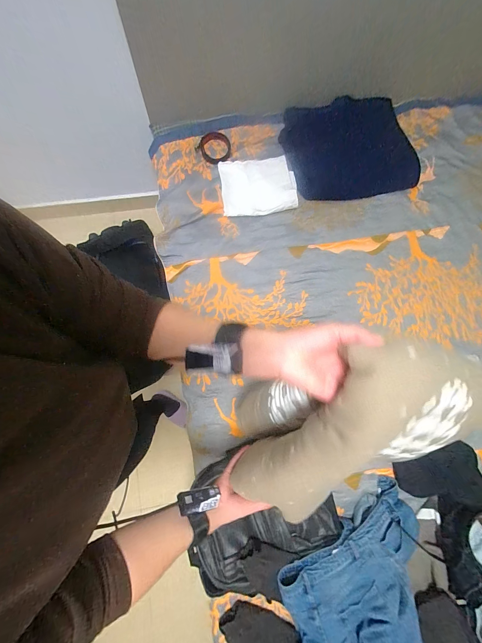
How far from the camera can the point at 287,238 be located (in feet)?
3.228

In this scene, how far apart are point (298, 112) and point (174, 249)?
0.701 m

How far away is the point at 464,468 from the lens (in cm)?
84.7

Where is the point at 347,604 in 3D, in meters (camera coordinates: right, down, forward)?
(0.286, 0.755, 0.674)

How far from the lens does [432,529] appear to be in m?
0.791

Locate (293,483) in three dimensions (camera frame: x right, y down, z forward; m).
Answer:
(0.077, 0.237, 0.373)

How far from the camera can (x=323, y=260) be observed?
3.236ft

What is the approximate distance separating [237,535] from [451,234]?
131.0 cm

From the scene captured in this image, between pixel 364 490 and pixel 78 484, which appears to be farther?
pixel 364 490

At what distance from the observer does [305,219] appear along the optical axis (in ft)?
3.299

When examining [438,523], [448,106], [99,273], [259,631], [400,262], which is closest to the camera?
[99,273]

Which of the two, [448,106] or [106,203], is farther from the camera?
[106,203]

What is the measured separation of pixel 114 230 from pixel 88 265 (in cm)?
110.8

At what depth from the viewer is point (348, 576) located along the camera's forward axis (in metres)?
0.701

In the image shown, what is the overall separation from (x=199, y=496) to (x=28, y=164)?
5.279ft

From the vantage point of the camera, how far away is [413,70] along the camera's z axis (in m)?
1.022

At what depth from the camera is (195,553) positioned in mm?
762

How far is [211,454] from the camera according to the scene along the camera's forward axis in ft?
2.728

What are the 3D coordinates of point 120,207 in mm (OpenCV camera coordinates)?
(-722, -681, 1535)

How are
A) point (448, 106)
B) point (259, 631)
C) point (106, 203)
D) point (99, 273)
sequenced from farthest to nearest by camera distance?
point (106, 203) → point (448, 106) → point (259, 631) → point (99, 273)

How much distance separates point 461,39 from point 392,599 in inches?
72.27

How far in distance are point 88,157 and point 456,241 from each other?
164.5cm

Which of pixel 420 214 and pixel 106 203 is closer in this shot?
pixel 420 214
